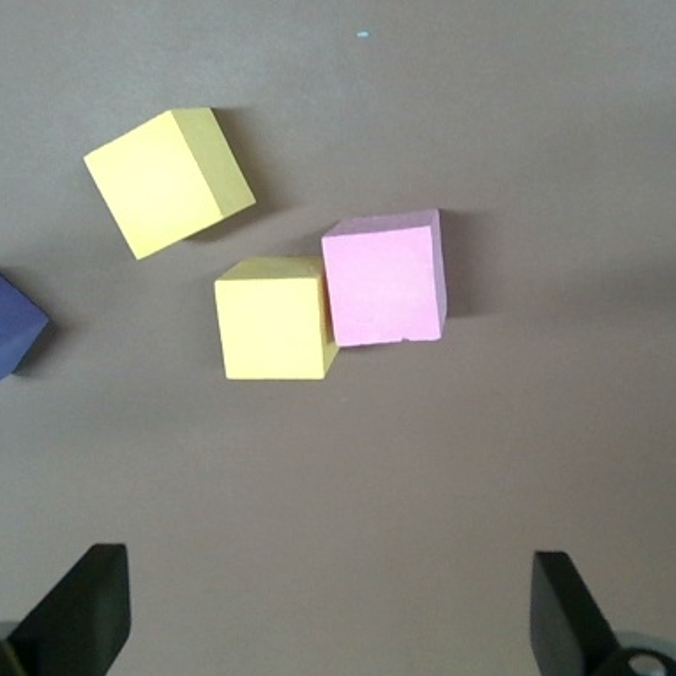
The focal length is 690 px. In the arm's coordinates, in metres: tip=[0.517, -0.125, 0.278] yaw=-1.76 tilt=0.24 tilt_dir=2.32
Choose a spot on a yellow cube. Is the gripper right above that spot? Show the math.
Yellow cube: pixel (170, 179)
Spot straight below the gripper: (414, 325)
Error right in the picture ≈ -0.132 m
Error up in the picture ≈ 0.082 m
Picture right, in the arm's axes = (cos(yaw), sin(yaw)) = (cos(-1.76), sin(-1.76)) = (-0.188, -0.982)
Picture up, in the arm's axes = (-sin(yaw), cos(yaw)) = (0.982, -0.188)
Move = error right × picture right + error up × picture up = -0.132 × (-0.188, -0.982) + 0.082 × (0.982, -0.188) = (0.105, 0.114) m
New position = tip + move = (0.517, -0.125) + (0.105, 0.114) = (0.622, -0.011) m
Length of the move = √(0.105² + 0.114²) = 0.155 m
Lined up (within 0.02 m)? 0.155 ≥ 0.02, so no
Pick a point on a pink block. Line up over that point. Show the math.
Pink block: pixel (387, 285)
Spot straight below the gripper: (414, 325)
Error right in the picture ≈ -0.014 m
Error up in the picture ≈ 0.023 m
Picture right, in the arm's axes = (cos(yaw), sin(yaw)) = (cos(-1.76), sin(-1.76)) = (-0.188, -0.982)
Picture up, in the arm's axes = (-sin(yaw), cos(yaw)) = (0.982, -0.188)
Move = error right × picture right + error up × picture up = -0.014 × (-0.188, -0.982) + 0.023 × (0.982, -0.188) = (0.025, 0.009) m
New position = tip + move = (0.517, -0.125) + (0.025, 0.009) = (0.542, -0.116) m
Length of the move = √(0.025² + 0.009²) = 0.027 m
Already lined up (within 0.02 m)? 0.027 ≥ 0.02, so no
